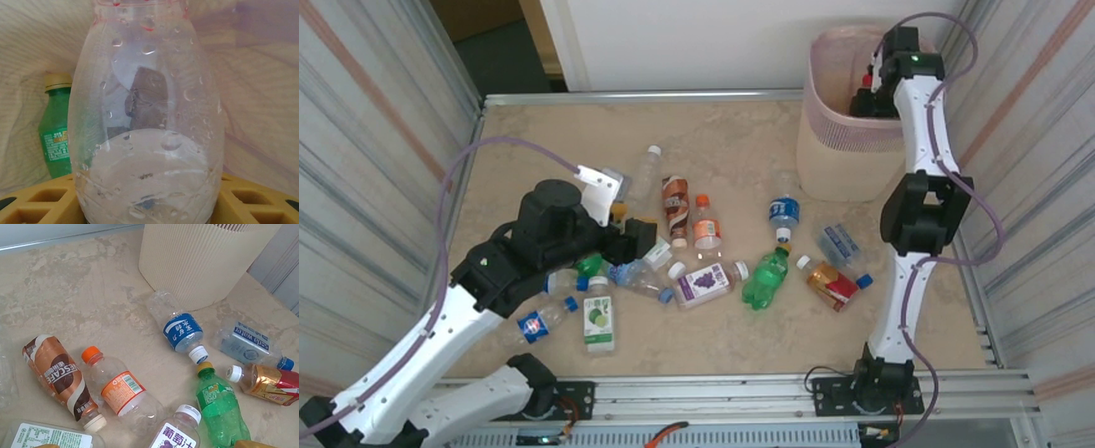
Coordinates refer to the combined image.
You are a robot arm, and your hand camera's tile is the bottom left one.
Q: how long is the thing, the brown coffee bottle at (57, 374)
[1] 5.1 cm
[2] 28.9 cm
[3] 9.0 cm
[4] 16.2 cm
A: 4
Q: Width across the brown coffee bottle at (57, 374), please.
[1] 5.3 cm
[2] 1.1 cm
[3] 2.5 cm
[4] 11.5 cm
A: 1
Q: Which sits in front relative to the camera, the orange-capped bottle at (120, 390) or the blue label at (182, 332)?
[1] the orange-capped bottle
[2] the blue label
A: 1
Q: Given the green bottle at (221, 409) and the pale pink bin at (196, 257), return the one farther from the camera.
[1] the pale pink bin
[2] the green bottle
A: 1
